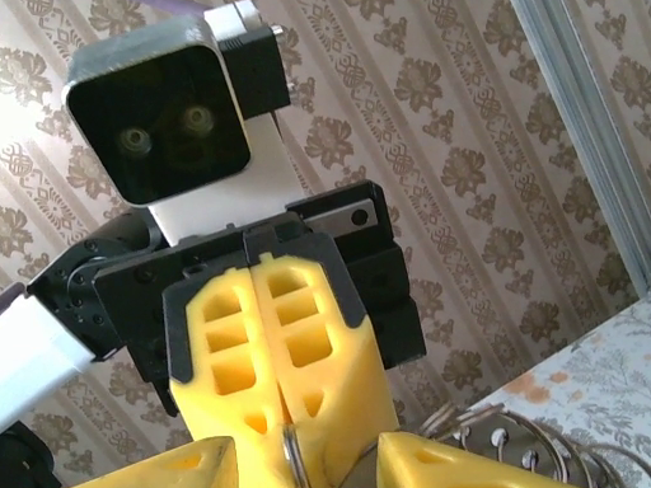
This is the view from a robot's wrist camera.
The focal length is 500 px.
the depth at pixel [244, 66]? 14.0 cm
Measured from the camera, is pixel [239, 325] farther than pixel [417, 346]? Reply YES or NO. NO
I need to know if pixel [504, 348] is closer than 200 cm to the camera. Reply YES or NO. YES
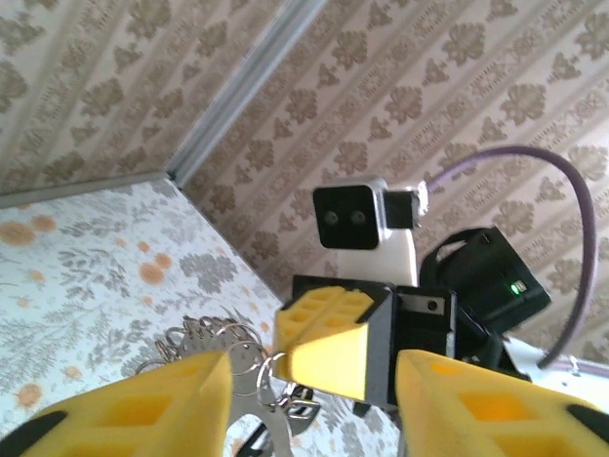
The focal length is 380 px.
the depth at pixel [122, 293]? 53.3 cm
Measured from the camera, is pixel [281, 205] farther than pixel [536, 25]? Reply YES or NO. YES
I need to know if pixel [52, 183] is closer than 110 cm to the camera. Reply YES or NO. YES
